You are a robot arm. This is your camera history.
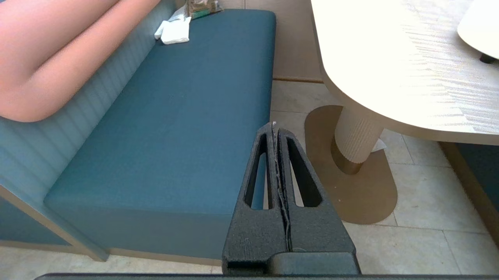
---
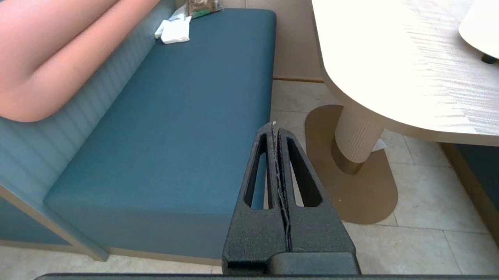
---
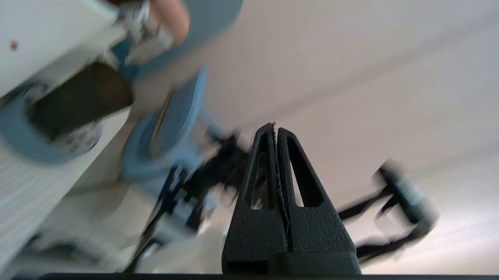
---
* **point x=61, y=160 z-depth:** 39.6 centimetres
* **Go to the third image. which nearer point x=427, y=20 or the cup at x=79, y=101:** the cup at x=79, y=101
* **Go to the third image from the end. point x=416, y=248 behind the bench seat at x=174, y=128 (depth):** 29.6 centimetres
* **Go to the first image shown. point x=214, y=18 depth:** 129.8 centimetres
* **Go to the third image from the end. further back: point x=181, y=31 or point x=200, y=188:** point x=181, y=31
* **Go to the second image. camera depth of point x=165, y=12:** 124.9 centimetres
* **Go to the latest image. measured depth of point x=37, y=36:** 29.3 centimetres
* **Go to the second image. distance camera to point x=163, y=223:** 63.7 centimetres
